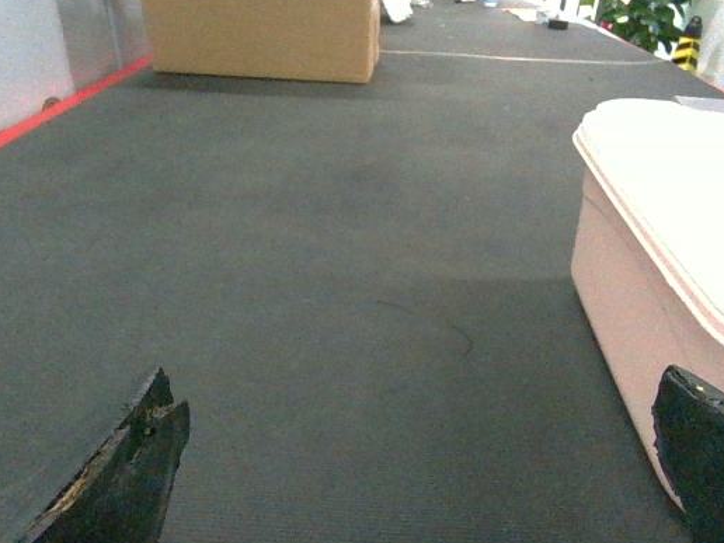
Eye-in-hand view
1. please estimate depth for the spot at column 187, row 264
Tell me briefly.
The depth is 0.543 meters.
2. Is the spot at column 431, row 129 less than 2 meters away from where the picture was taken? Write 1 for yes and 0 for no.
1
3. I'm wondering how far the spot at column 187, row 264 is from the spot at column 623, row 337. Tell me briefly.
That's roughly 0.385 meters.
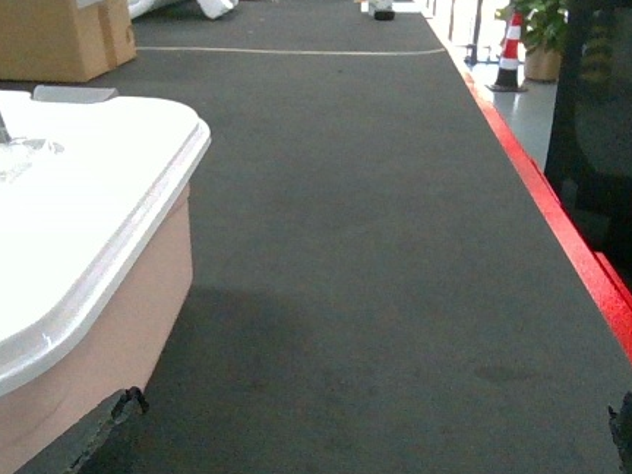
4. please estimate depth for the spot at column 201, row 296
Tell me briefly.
The depth is 0.512 meters.
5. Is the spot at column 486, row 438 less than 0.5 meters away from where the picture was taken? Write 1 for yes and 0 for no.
1
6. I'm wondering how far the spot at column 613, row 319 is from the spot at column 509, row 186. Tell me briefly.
That's roughly 0.293 meters.
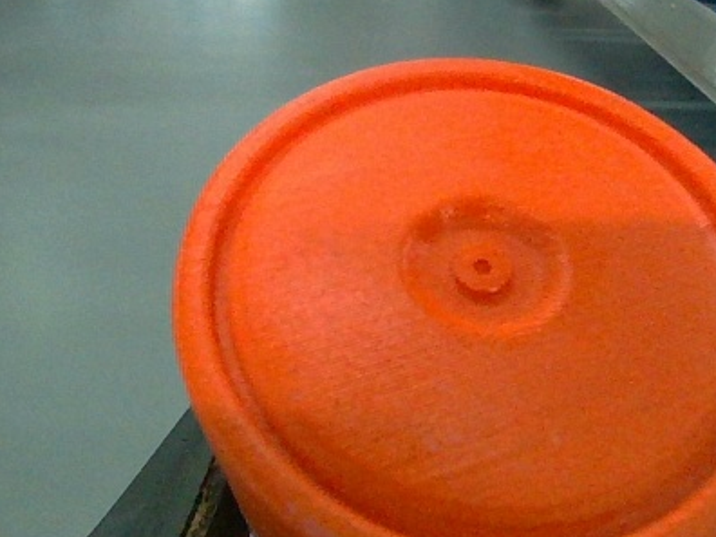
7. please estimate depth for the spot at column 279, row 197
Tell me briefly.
The depth is 0.064 meters.
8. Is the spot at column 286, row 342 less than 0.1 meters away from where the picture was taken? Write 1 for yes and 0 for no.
1
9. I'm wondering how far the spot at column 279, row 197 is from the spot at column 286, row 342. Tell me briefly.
That's roughly 0.013 meters.
